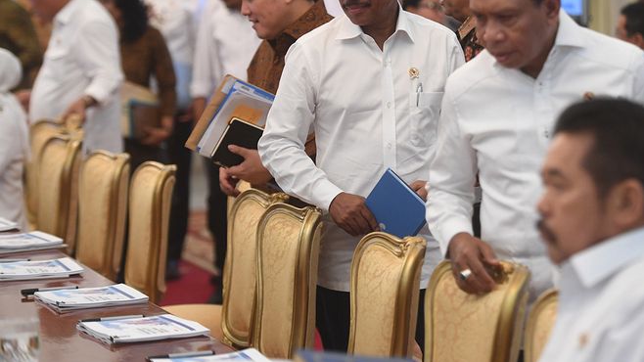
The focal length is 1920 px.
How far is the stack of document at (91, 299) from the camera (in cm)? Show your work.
Edge pixels: (40, 302), (142, 293)
Physical size ≈ 26.8 cm
Apparent size = √((142 - 40)² + (302 - 293)²) = 102 px
Distance = focal length · physical size / apparent size = 1920 · 26.8 / 102 = 504.5 cm
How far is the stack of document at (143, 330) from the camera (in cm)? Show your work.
Edge pixels: (84, 333), (203, 325)
Physical size ≈ 27.6 cm
Apparent size = √((203 - 84)² + (333 - 325)²) = 119 px
Distance = focal length · physical size / apparent size = 1920 · 27.6 / 119 = 445.3 cm
